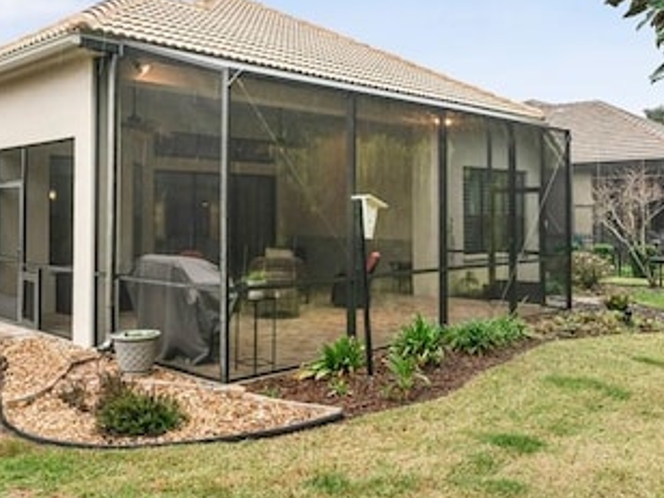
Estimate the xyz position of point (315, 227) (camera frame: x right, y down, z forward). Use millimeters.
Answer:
(-212, -254, 7448)

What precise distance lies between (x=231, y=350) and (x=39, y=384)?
1959 millimetres

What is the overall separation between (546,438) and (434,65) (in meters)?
11.5

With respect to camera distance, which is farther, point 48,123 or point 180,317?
point 48,123

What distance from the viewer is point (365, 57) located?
12.8 m

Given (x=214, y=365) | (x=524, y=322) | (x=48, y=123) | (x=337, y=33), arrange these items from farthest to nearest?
(x=337, y=33), (x=524, y=322), (x=48, y=123), (x=214, y=365)

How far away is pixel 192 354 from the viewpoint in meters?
6.96

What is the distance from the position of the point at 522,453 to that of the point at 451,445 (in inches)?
19.3

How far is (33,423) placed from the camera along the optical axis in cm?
543

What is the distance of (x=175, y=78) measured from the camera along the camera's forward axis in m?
6.95

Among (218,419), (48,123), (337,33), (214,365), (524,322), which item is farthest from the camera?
(337,33)

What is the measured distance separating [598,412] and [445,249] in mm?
3447

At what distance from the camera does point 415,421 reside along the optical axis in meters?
5.91

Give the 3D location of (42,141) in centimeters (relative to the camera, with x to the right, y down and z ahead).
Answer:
(-387, -144, 837)

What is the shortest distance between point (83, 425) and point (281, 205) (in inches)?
117

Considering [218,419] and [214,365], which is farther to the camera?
[214,365]

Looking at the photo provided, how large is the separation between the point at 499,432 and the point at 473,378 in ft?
5.83

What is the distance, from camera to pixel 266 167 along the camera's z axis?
22.6 feet

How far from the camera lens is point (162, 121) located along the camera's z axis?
23.3ft

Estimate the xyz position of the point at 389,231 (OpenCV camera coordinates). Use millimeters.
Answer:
(664, -240, 8567)

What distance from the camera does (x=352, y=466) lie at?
4783 mm

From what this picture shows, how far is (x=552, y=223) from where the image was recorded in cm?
1165

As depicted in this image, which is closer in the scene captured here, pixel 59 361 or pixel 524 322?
pixel 59 361
